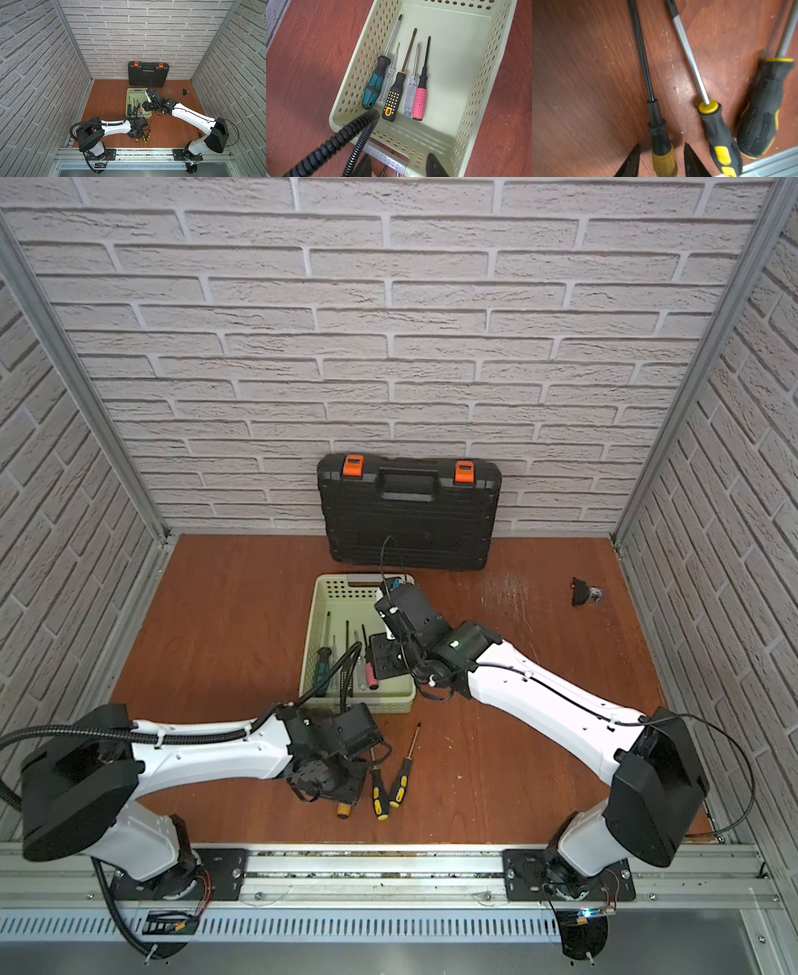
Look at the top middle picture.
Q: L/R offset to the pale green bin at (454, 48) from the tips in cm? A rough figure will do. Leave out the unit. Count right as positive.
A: 10
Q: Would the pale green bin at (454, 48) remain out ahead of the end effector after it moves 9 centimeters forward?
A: yes
